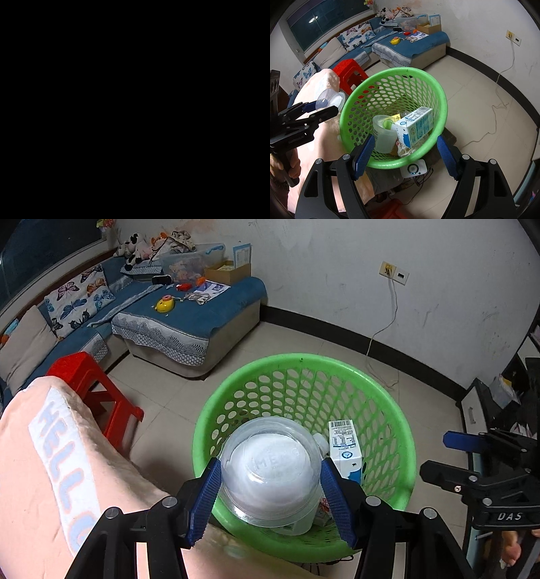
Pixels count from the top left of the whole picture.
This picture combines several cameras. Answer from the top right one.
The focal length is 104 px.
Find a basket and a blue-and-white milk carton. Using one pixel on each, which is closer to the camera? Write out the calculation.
Basket: at (444, 104), depth ≈ 19.4 cm
Blue-and-white milk carton: at (417, 127), depth ≈ 23.9 cm
Depths: 19.4 < 23.9
Answer: basket
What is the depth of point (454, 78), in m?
1.027
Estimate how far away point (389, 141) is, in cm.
27.2
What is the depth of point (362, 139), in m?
0.274
